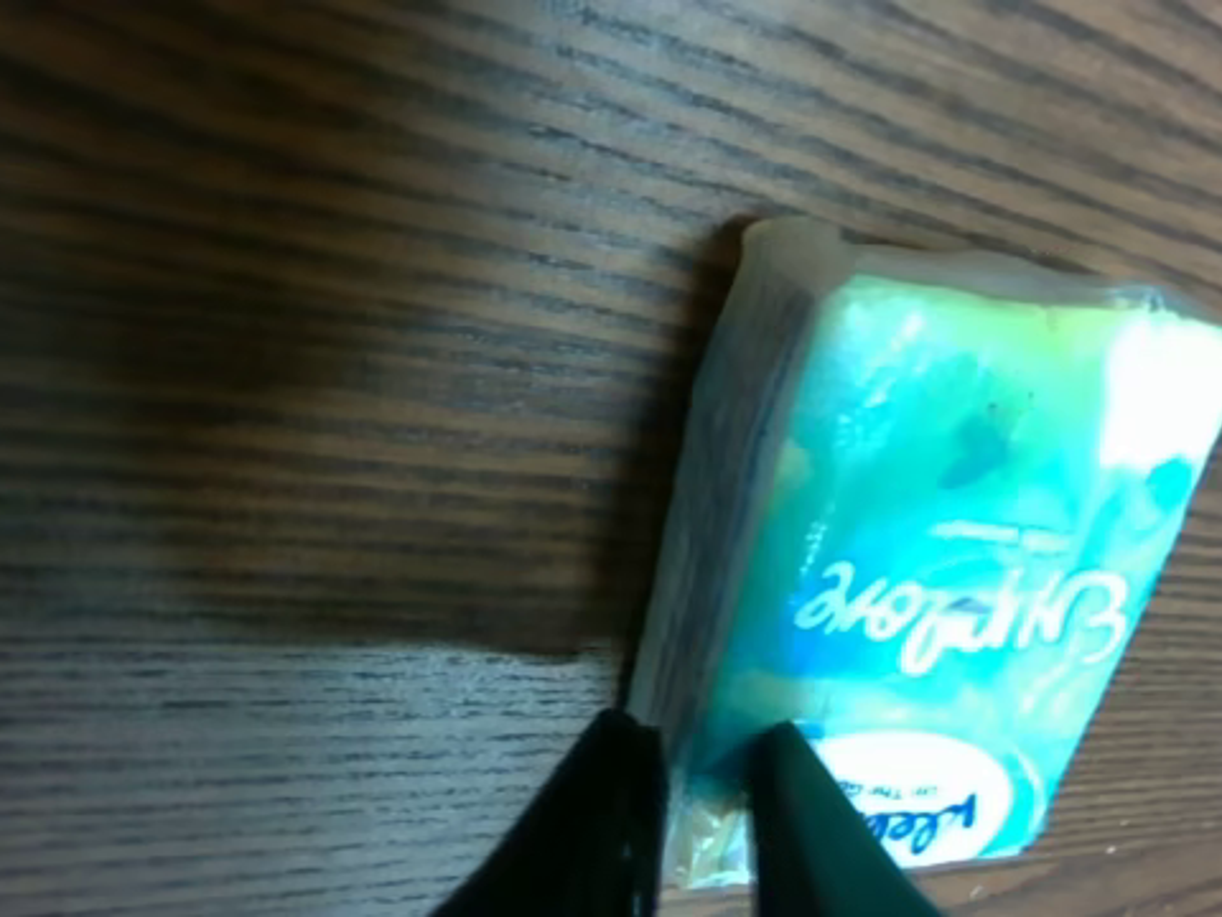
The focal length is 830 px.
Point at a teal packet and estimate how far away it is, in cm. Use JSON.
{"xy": [961, 406], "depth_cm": 8.0}
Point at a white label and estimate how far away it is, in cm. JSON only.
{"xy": [922, 780], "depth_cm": 9.6}
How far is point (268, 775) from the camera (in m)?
0.098
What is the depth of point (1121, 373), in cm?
8.4
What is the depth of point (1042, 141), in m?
0.097
